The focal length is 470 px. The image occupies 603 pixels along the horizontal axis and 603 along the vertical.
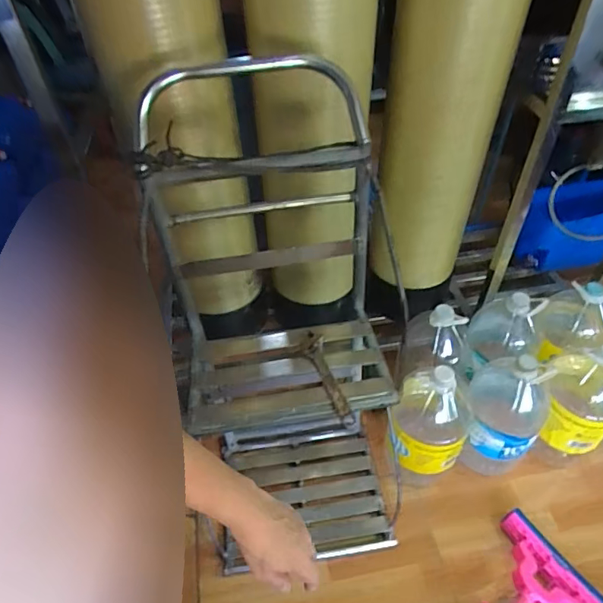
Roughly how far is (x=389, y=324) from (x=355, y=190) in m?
0.81

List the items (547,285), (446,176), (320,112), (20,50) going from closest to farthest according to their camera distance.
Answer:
(20,50) < (320,112) < (446,176) < (547,285)

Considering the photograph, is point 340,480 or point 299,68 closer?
point 299,68

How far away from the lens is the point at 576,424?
1.21 metres

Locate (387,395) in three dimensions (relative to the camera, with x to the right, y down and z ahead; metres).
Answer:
(0.161, 0.176, 0.883)

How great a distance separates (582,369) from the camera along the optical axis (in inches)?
50.59

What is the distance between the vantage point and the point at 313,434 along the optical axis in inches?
57.16

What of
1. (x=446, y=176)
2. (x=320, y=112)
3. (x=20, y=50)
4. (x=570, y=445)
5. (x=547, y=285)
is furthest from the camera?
(x=547, y=285)

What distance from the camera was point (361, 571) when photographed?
1229 millimetres

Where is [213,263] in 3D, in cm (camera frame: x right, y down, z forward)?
(-17.4, -7.4, 92.6)

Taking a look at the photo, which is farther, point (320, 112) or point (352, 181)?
point (320, 112)

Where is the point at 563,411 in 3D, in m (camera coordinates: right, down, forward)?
(0.672, 0.281, 1.208)

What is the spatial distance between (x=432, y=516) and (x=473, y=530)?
10.8cm

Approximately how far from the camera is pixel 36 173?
1769 mm

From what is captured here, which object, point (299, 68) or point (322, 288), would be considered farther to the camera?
point (322, 288)

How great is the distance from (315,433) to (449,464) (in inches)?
16.03

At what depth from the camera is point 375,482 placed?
1345mm

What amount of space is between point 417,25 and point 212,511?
3.208ft

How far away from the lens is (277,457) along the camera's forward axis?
142.6 centimetres

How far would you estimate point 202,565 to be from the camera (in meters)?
1.25

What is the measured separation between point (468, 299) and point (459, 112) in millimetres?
775

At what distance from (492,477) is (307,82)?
1188 millimetres

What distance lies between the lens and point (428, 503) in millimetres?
1326
